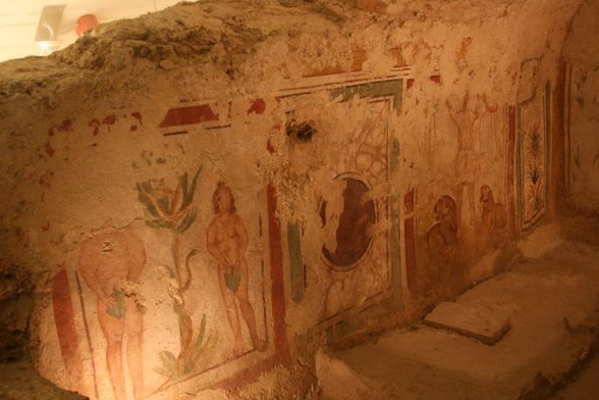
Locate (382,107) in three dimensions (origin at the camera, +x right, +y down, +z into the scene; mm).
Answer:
(398, -443, 3268)

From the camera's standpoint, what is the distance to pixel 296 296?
2996 millimetres

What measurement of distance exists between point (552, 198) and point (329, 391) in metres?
2.46

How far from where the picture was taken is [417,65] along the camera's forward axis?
340cm

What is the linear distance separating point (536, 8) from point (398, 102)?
132 centimetres

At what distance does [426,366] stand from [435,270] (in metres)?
0.76

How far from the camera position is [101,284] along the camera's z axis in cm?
239

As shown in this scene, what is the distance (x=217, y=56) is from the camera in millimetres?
2594

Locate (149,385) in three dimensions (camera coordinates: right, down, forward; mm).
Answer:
(-561, 689, 2539)

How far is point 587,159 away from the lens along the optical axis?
465 cm

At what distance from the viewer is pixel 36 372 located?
215 centimetres

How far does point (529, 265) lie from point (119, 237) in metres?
2.78

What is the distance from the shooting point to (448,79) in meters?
3.64

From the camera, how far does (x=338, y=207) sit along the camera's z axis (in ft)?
10.3

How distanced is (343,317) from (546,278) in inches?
58.3

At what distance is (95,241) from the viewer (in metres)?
2.36

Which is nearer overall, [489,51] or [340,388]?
[340,388]

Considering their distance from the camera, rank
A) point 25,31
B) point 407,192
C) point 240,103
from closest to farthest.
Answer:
point 240,103
point 407,192
point 25,31

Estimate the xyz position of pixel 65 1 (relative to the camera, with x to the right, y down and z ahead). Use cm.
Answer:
(-143, -121, 408)

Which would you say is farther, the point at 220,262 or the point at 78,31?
the point at 78,31

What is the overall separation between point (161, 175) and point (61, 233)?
0.42 m

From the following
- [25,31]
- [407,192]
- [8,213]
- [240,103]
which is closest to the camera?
[8,213]

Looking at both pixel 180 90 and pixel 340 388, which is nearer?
pixel 180 90
